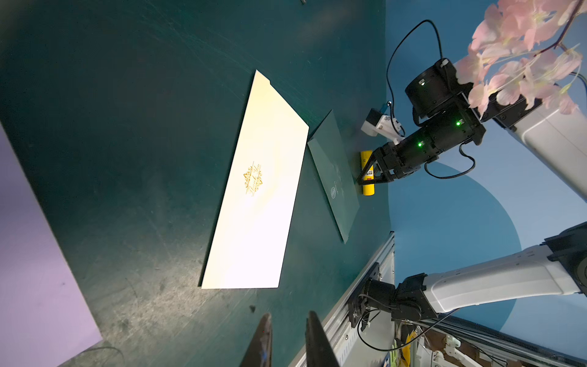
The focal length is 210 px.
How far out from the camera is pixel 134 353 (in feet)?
0.49

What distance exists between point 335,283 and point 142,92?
38.9 centimetres

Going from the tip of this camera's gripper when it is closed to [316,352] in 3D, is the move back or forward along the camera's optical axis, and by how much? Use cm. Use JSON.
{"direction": "back", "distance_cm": 2.6}

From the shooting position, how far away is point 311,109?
309mm

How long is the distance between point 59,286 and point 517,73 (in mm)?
490

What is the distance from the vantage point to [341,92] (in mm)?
382

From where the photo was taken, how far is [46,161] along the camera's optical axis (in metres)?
0.12

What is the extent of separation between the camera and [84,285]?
12.8 cm

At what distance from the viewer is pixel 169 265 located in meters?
0.17

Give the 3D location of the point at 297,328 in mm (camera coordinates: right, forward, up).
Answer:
(11, 307, -185)

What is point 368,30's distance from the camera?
470 millimetres

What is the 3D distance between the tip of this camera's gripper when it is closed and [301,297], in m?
0.23

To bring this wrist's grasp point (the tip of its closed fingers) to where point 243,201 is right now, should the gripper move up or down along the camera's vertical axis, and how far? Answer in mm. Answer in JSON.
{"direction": "up", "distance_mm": 45}

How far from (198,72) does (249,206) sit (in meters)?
0.12

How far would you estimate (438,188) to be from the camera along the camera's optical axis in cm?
62.4

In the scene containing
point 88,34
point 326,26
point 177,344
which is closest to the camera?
point 88,34

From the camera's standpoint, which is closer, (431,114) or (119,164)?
(119,164)

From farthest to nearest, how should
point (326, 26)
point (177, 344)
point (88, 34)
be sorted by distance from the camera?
point (326, 26), point (177, 344), point (88, 34)

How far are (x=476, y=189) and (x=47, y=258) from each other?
808 mm

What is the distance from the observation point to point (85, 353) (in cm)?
12.9

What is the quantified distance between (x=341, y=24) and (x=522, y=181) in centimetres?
57.8

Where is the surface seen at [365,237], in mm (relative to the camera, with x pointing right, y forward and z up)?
(186, 511, -97)

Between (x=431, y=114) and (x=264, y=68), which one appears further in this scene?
(x=431, y=114)

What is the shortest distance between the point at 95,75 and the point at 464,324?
3.304ft

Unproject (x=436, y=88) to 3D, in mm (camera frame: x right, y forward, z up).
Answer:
(231, 325, 160)

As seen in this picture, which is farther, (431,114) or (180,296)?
(431,114)

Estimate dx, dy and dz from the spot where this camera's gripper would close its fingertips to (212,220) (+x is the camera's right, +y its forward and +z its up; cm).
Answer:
(-7.3, 9.9, 2.9)
